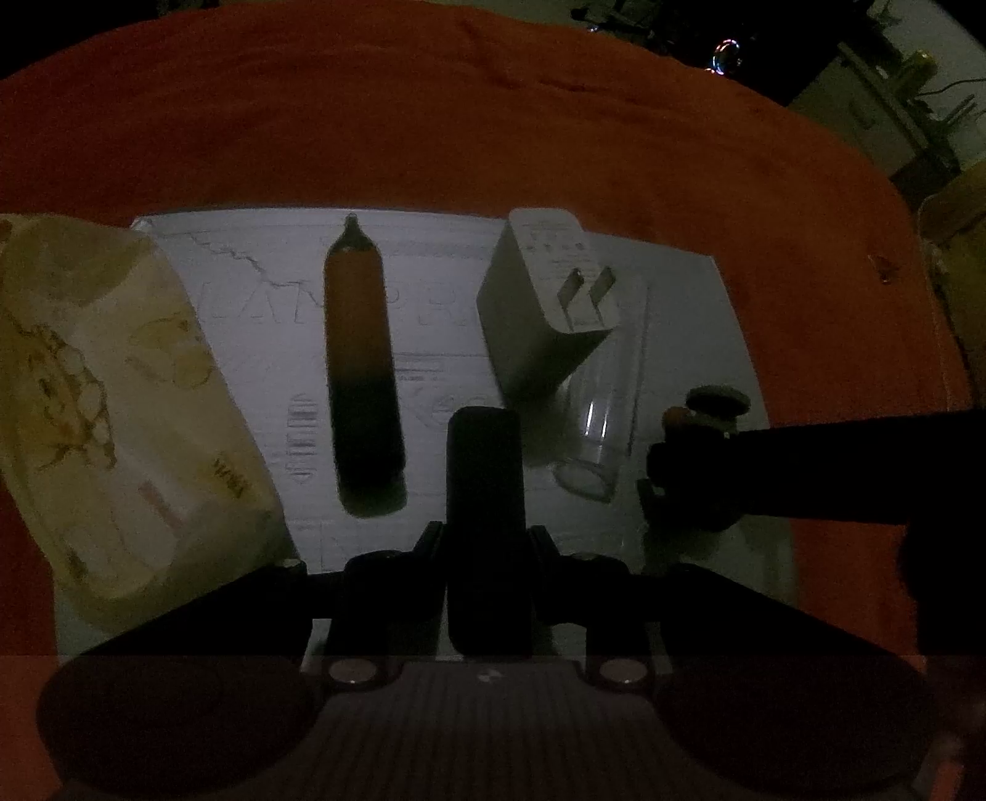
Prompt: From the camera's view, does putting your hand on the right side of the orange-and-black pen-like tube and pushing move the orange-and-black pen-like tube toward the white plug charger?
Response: no

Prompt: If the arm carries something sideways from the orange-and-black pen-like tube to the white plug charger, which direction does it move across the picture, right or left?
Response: right

